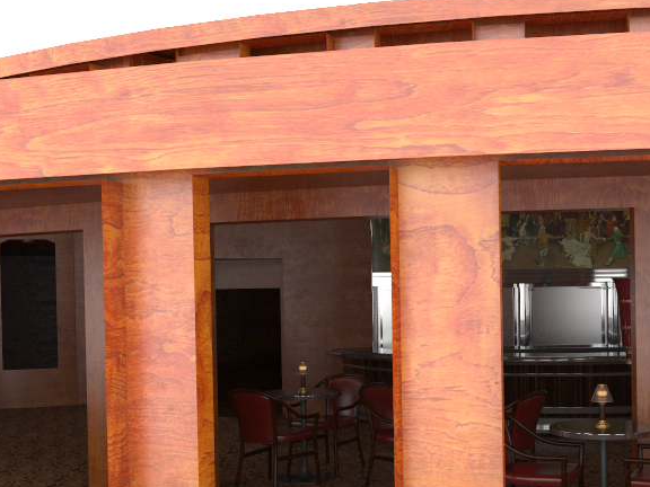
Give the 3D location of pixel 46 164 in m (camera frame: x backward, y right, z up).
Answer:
(-4.39, -1.18, 0.34)

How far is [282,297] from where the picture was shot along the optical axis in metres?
15.9

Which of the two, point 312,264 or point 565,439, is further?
point 312,264

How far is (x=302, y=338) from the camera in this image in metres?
15.4

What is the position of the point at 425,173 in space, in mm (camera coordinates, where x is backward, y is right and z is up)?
(-4074, 412, 286)

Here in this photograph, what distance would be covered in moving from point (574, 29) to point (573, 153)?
3374 mm

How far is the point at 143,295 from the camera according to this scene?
444 cm

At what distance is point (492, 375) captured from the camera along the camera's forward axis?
3.97 metres

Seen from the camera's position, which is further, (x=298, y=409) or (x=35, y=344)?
(x=35, y=344)

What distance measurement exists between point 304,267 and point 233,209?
27.6 feet

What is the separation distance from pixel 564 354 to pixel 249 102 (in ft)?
32.0

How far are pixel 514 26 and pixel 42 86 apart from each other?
3471 millimetres

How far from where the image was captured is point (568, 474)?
5760mm

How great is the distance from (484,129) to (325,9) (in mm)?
3400

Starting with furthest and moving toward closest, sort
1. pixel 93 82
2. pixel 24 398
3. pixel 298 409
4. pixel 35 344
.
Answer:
pixel 35 344 → pixel 298 409 → pixel 24 398 → pixel 93 82

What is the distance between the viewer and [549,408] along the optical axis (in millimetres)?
12793

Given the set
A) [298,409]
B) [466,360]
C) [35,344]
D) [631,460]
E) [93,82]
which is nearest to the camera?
[466,360]

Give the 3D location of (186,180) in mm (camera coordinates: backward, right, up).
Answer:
(-4390, -593, 267)

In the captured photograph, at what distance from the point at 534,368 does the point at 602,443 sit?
7132mm

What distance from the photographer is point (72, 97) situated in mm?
4351

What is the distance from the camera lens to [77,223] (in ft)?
25.4

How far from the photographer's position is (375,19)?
6.81 m

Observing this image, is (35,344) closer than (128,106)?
No
